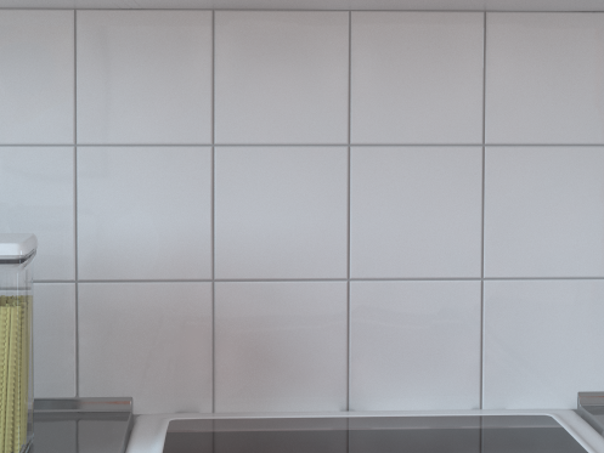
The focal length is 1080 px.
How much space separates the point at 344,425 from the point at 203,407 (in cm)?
20

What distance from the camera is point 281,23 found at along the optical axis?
1.45m

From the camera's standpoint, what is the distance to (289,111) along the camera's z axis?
147 centimetres

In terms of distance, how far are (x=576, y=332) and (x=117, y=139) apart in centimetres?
69

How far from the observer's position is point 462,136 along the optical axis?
4.88 ft

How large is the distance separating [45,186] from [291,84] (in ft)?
1.19

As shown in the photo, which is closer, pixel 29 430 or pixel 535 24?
pixel 29 430

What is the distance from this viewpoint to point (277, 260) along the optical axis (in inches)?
58.8

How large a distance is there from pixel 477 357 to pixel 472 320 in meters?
0.05

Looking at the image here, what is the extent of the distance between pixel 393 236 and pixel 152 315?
1.14ft

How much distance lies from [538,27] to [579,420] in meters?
0.54

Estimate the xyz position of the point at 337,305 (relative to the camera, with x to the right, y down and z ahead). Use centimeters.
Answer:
(5, 11, 151)

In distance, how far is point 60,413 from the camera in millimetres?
1480

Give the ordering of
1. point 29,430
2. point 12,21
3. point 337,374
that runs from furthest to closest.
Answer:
point 337,374 > point 12,21 > point 29,430

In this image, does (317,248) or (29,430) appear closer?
(29,430)

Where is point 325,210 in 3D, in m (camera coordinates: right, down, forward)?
(0.03, -0.02, 1.49)

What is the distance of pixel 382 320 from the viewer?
1.51 m

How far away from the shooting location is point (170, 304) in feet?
4.89

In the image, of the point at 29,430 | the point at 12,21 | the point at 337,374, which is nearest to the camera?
the point at 29,430

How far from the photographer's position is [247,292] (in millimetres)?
1495

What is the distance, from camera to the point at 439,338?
1.52 m

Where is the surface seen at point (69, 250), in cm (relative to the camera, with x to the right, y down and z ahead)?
(-32, 3, 147)
